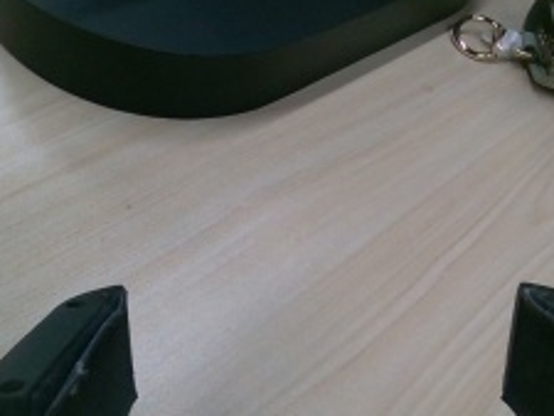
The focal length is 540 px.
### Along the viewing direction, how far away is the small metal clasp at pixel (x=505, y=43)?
That's 0.282 m.

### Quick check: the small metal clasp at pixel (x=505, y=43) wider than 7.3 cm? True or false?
False.

